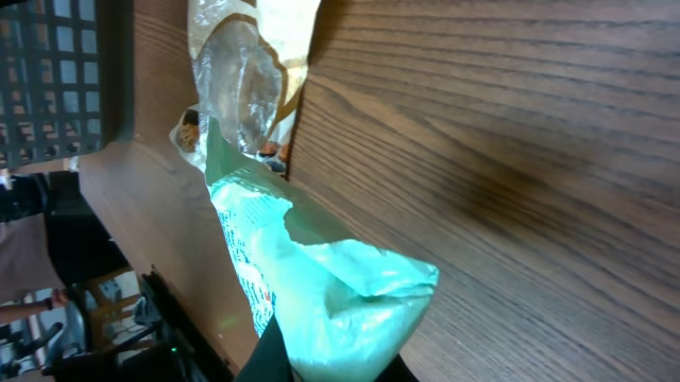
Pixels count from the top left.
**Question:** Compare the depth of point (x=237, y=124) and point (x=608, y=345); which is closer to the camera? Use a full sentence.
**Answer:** In this photo, of point (x=237, y=124) and point (x=608, y=345), the one closer to the camera is point (x=608, y=345).

